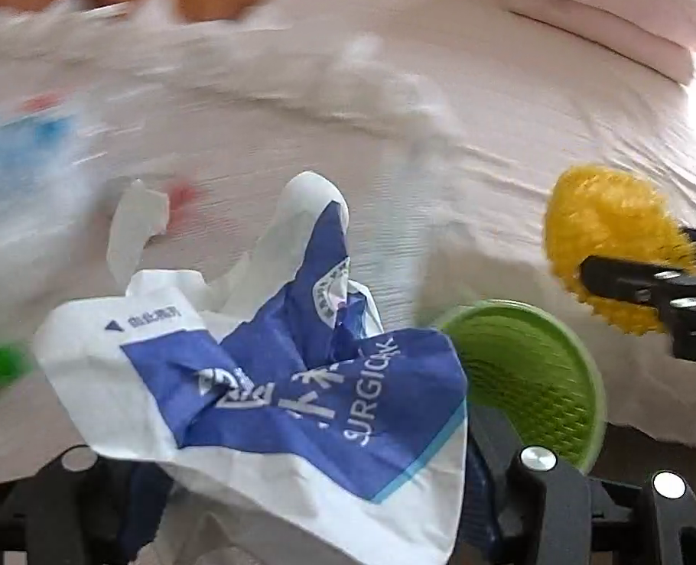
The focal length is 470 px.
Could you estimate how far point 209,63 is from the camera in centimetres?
32.7

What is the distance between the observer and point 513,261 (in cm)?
65.9

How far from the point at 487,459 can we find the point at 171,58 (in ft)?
1.202

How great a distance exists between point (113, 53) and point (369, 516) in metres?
0.402

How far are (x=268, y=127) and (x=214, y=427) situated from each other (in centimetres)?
26.4

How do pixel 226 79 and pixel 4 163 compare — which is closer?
pixel 4 163

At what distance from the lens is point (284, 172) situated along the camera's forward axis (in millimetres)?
286

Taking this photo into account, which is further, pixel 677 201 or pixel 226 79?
pixel 677 201

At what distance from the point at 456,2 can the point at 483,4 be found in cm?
8.7

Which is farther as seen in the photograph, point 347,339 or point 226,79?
point 226,79

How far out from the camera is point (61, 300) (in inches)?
8.99

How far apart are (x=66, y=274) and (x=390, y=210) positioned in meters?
0.199

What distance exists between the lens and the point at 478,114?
2.691ft

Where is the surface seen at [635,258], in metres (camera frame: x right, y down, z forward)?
(0.131, -0.009, 0.185)

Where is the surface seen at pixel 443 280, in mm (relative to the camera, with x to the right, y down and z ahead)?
(135, -3, 658)

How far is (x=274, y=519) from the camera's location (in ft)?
0.208

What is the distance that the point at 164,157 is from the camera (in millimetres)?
284

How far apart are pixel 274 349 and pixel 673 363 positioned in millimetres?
805

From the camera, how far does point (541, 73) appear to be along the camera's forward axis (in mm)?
930

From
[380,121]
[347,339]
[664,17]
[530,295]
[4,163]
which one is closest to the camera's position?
[347,339]

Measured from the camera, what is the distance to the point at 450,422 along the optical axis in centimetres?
8.1

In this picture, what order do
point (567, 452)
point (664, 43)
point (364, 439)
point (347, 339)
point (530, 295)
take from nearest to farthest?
point (364, 439), point (347, 339), point (567, 452), point (530, 295), point (664, 43)

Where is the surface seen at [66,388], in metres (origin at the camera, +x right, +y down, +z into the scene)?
(-0.047, 0.018, 0.067)
